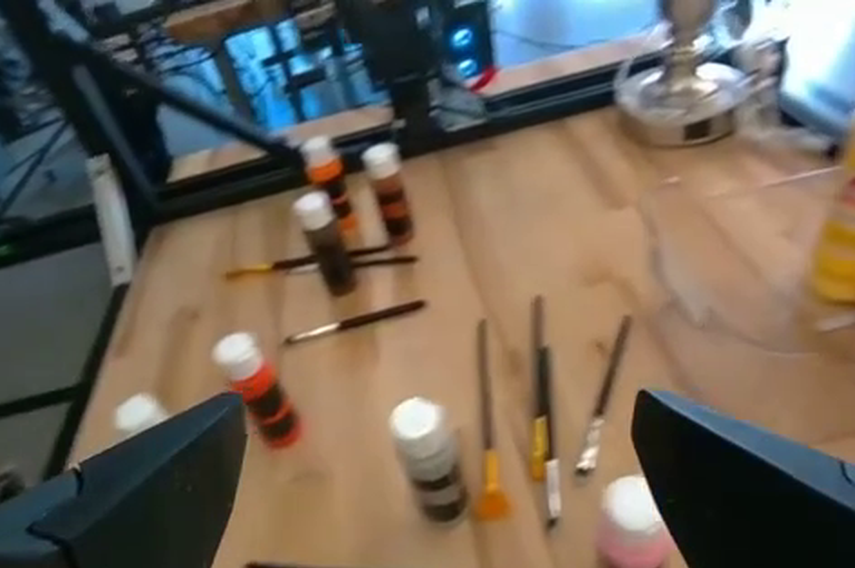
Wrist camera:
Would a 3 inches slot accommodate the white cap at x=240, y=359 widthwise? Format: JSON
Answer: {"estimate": true}
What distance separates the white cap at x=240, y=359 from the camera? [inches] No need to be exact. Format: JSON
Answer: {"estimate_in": 15}
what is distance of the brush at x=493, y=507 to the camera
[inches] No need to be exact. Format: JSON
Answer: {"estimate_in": 15}
